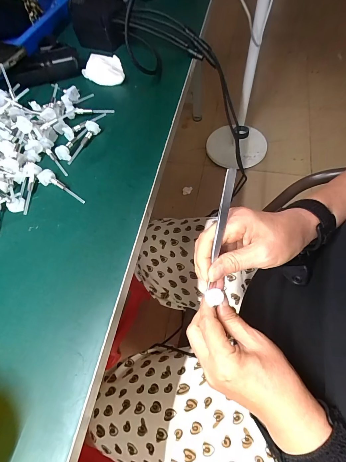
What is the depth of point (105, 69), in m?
0.386
